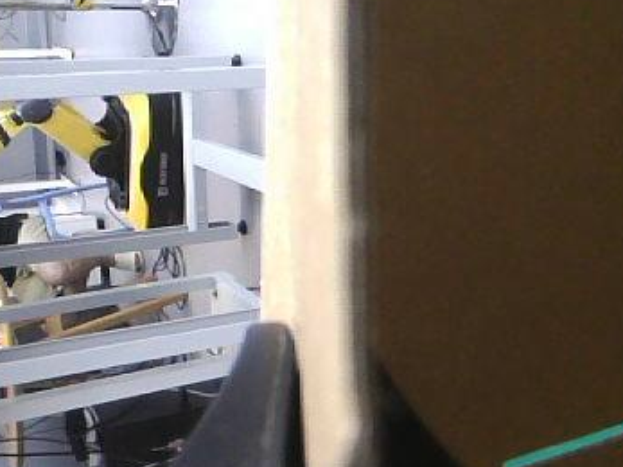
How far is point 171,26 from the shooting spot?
3654mm

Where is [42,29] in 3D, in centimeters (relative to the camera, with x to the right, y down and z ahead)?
(-174.0, -131.8, 563.9)

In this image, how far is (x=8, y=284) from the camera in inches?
145.31

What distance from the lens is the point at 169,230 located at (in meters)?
3.293

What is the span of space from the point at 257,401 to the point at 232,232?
3078 millimetres

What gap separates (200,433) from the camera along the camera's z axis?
0.299 feet

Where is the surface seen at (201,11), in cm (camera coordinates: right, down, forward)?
(-42.2, -85.4, 335.3)

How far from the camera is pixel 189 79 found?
2233 mm

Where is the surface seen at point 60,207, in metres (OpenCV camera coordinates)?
(-1.339, -0.140, 4.724)

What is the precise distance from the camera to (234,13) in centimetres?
309.0

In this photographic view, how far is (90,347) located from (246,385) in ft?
6.151

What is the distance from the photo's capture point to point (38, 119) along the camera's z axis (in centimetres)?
348.8

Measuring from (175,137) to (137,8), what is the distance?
2.459ft

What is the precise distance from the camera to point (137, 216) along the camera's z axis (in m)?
3.485

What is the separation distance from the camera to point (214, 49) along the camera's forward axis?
3.276m

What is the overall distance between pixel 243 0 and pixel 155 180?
0.856 m
